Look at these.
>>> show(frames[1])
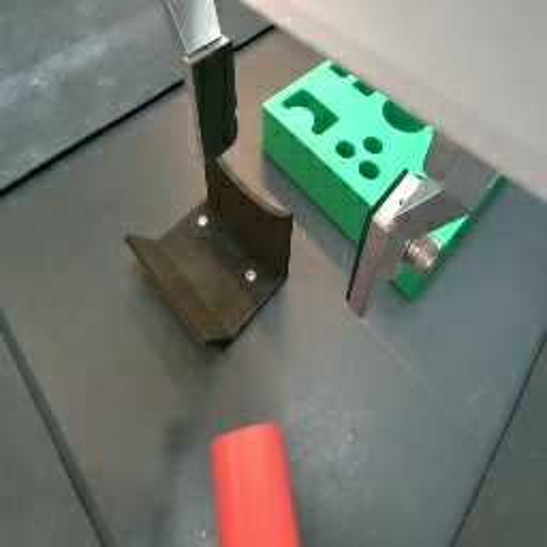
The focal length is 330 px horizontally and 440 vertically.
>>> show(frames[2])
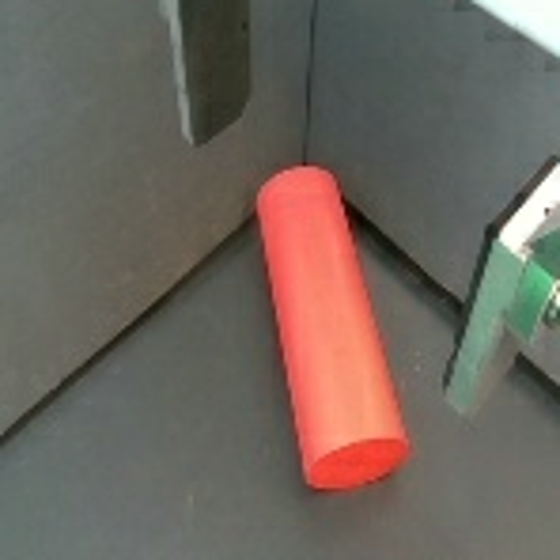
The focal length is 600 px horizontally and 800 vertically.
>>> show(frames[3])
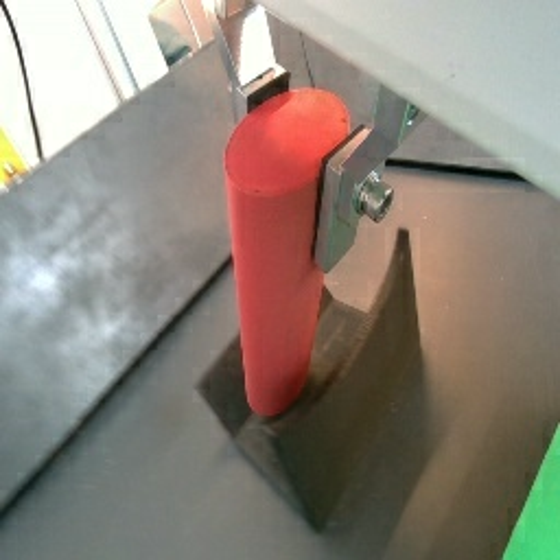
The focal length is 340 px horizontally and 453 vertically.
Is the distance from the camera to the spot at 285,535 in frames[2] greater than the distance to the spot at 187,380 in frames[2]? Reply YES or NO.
NO
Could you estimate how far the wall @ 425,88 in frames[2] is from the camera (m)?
around 0.375 m
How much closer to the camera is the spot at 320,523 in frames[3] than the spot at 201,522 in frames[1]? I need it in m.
0.057 m
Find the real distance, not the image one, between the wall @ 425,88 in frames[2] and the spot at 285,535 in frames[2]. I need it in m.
around 0.221 m
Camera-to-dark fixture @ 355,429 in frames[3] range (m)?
around 0.198 m
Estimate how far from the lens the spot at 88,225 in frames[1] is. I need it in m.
around 0.370 m
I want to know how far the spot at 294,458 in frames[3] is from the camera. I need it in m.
around 0.164 m
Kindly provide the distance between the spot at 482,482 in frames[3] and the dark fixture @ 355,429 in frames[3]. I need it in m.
around 0.067 m
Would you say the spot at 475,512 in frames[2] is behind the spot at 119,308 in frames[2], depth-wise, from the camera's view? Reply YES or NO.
NO
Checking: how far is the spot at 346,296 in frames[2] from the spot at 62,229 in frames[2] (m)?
around 0.159 m
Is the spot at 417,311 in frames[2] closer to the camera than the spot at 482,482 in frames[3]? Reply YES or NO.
NO
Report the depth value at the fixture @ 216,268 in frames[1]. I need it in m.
around 0.339 m
